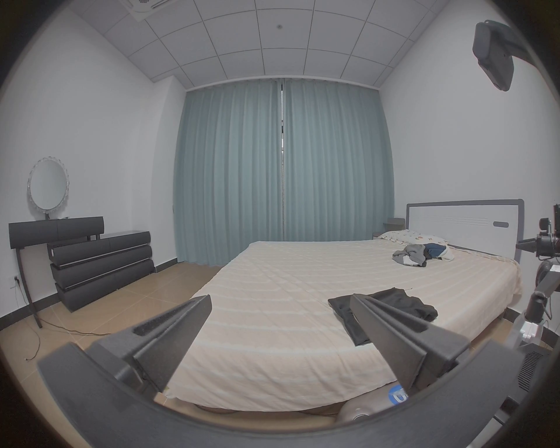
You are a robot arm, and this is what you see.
Prompt: 410 centimetres — is the point at (313, 143) closer than that to the camera? Answer yes or no.
Response: Yes

Prompt: How much distance separates the camera from the point at (275, 138)? Reply in plain English.
Response: That's 190 centimetres.

Prompt: the camera and the point at (372, 189) less than 100 centimetres apart? Answer yes or no.
Response: No

Prompt: How far does the camera sit from the point at (270, 176)? Reply in plain English.
Response: I'd say 194 centimetres.

Prompt: Estimate, in the real 3D scene, the distance from the point at (275, 138) to the point at (221, 220). Reply in plain English.
Response: About 134 centimetres.

Prompt: For this image, determine the depth of the point at (221, 220). Reply in plain English.
Response: Around 200 centimetres.

